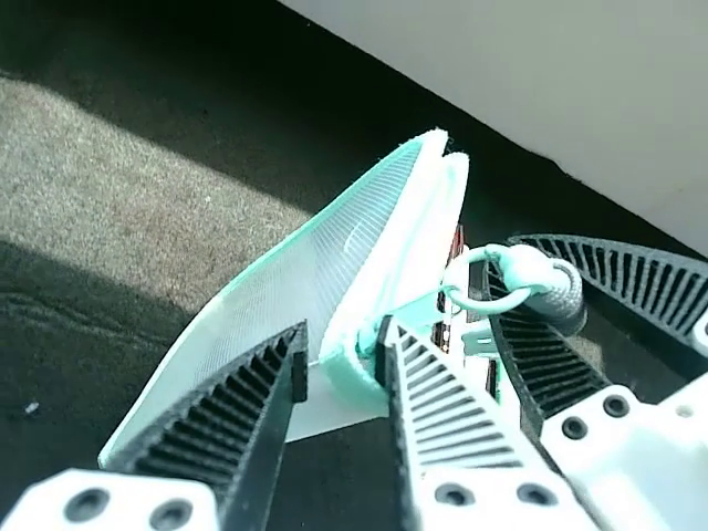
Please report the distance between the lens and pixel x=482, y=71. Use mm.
431 mm
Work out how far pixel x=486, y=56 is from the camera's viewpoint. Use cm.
41.8 cm
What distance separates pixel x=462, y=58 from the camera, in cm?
42.4 cm
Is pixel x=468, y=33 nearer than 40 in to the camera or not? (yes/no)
yes
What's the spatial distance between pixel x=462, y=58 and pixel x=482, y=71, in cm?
2.2 cm
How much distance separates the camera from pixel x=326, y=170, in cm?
39.0 cm
